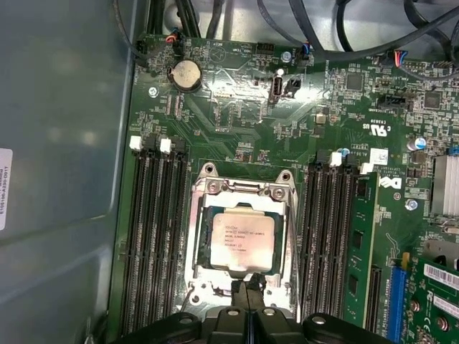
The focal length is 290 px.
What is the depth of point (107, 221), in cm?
19.5
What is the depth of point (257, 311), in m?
0.111
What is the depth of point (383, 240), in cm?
20.5
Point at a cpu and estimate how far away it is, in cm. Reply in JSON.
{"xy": [241, 241], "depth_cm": 19.7}
